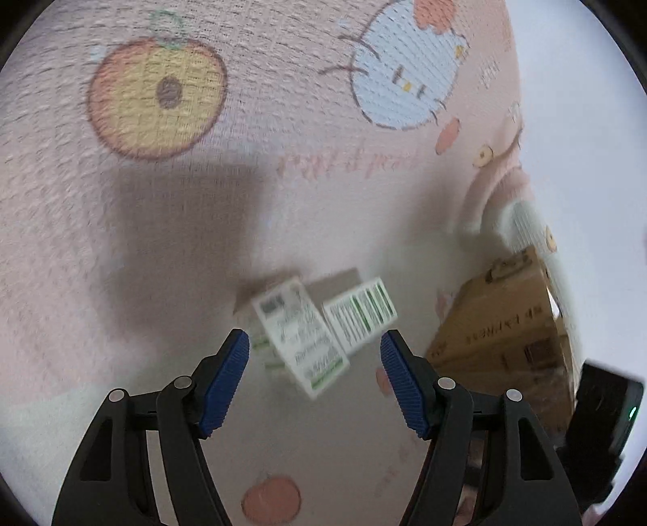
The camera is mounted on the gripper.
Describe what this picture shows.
A black gripper with blue finger pads is positioned over a small white and green package on a pink cloth with cartoon prints, with a brown cardboard box off to the right.
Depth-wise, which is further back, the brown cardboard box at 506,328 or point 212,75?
The brown cardboard box at 506,328.
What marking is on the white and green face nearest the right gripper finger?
a barcode
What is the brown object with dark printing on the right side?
a cardboard box
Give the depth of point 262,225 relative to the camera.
17.4 cm.
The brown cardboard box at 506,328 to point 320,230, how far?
24.4 cm.
